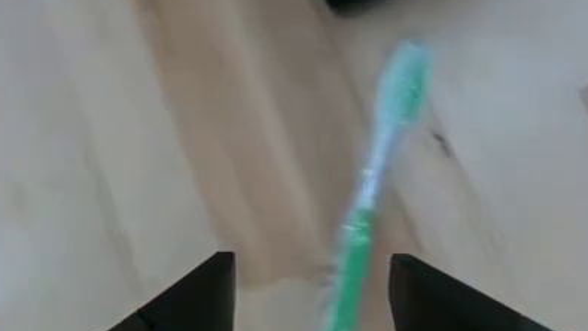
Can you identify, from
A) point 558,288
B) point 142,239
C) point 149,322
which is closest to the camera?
point 149,322

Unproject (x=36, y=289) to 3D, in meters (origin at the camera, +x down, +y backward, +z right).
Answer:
(0.061, -0.226, -0.126)

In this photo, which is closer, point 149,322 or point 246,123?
point 149,322

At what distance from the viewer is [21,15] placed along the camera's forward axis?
237 mm

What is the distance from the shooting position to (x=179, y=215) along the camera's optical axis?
8.45 inches

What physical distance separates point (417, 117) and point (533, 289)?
80 millimetres

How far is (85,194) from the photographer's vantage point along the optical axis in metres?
0.224

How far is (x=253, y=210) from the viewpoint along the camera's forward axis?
209 mm

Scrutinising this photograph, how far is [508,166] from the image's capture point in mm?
192

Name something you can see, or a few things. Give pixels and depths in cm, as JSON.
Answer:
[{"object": "green toothbrush", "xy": [363, 239], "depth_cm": 19.8}]

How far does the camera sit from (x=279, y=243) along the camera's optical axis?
0.674ft

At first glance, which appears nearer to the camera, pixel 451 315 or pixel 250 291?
pixel 451 315

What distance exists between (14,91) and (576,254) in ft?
0.855

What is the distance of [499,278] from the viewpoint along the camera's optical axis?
0.189 meters

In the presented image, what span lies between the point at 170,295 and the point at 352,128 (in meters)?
0.137

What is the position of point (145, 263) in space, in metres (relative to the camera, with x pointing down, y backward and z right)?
(0.045, -0.216, -0.068)

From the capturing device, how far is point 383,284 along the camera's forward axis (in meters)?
0.197

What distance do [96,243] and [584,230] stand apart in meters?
0.206
